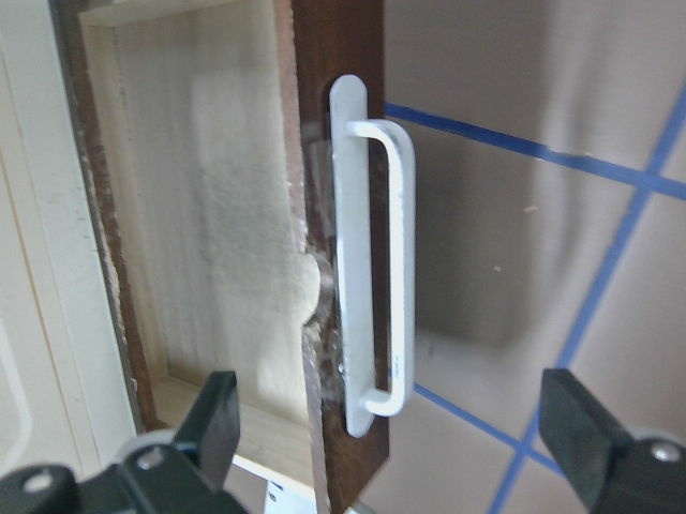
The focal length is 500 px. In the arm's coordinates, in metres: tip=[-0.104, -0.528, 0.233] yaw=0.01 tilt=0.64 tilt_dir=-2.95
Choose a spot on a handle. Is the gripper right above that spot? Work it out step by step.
Handle: pixel (401, 258)
Going straight down, the gripper lands at: (578, 222)
Gap right in the picture ≈ -0.043 m
Gap up in the picture ≈ 0.009 m, after correcting for the viewing angle (in raw pixels, the point is below the landing spot)
Picture right, in the arm's axes = (cos(yaw), sin(yaw)) = (cos(0.01), sin(0.01)) = (1.000, 0.010)
Picture up, in the arm's axes = (-sin(yaw), cos(yaw)) = (-0.010, 1.000)
Move = gap right × picture right + gap up × picture up = -0.043 × (1.000, 0.010) + 0.009 × (-0.010, 1.000) = (-0.043, 0.009) m
Goal = tip + move = (-0.104, -0.528) + (-0.043, 0.009) = (-0.147, -0.519) m
Length of the move = √((-0.043)² + 0.009²) = 0.044 m
Lined up (within 0.02 m)? 0.044 ≥ 0.02, so no
